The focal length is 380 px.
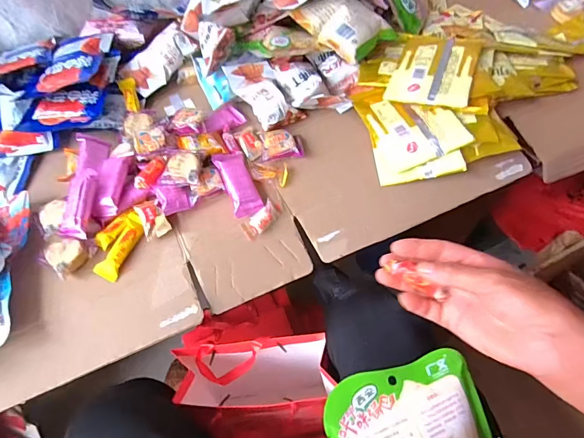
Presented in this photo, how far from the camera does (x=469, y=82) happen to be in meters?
0.526

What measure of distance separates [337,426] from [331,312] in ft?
0.474

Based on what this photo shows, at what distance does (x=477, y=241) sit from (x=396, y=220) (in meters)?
0.504

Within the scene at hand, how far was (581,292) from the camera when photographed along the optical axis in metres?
0.797

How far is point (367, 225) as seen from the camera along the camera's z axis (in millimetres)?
491

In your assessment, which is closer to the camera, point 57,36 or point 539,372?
point 539,372

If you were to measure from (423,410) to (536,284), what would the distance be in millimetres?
130

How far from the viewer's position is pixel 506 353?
314 millimetres

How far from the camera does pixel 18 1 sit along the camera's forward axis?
595 mm

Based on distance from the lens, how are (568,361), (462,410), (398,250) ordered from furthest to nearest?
(398,250), (462,410), (568,361)

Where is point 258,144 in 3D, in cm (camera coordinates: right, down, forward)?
(-4.8, -10.4, 53.7)

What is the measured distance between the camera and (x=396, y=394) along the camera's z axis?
320mm

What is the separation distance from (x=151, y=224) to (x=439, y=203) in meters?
0.362

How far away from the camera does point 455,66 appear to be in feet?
1.806

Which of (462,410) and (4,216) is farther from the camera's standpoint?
(4,216)

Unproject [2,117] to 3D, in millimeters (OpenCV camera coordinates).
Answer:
(-414, -145, 517)

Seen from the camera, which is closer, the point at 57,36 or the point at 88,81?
the point at 88,81

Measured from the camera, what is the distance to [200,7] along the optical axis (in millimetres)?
563

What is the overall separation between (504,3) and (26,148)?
876 millimetres

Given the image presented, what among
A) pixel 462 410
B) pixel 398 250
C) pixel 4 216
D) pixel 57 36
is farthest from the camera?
pixel 57 36

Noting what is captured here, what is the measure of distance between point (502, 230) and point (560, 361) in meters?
0.652

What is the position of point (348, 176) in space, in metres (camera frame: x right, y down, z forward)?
(0.074, -0.056, 0.523)

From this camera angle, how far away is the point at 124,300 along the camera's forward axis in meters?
0.425
